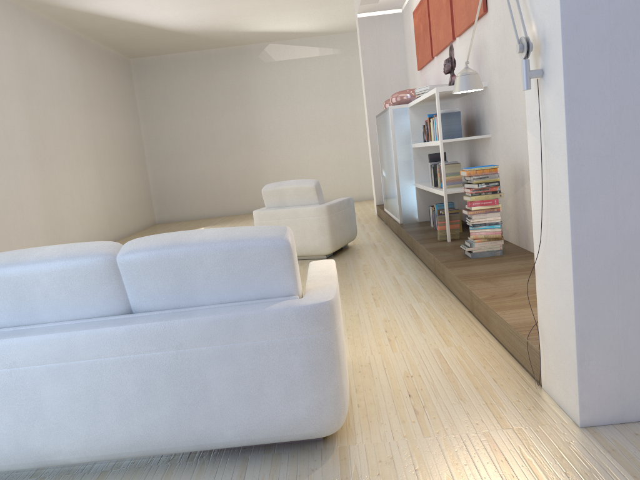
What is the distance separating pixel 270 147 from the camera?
12131mm

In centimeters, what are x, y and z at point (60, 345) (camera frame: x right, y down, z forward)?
(-92, 37, 197)

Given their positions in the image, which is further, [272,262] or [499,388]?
[499,388]

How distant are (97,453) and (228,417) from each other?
0.51 meters

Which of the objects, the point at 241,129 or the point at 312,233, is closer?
the point at 312,233

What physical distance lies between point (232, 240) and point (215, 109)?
34.7 feet

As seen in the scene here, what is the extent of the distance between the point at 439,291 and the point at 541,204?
2.00m

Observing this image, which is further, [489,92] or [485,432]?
[489,92]

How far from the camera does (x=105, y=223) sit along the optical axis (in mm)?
9579

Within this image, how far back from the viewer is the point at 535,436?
1.99 m

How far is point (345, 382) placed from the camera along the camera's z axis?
2.07 m

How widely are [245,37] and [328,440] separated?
10.3m

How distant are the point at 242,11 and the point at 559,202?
8382 mm

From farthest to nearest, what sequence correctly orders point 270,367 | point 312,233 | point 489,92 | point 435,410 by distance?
point 312,233 → point 489,92 → point 435,410 → point 270,367

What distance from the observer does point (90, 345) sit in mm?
1964

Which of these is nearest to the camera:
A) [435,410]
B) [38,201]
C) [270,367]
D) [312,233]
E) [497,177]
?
[270,367]

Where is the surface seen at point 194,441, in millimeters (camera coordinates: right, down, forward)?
(-459, 738, 2031)

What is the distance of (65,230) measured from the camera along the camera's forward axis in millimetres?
8095

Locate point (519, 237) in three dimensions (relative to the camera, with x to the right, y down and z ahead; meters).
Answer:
(1.63, -0.02, 4.52)

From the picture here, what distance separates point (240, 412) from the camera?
78.8 inches

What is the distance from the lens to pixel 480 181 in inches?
166

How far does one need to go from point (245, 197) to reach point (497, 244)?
8.62 meters

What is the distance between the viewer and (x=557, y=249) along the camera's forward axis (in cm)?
204
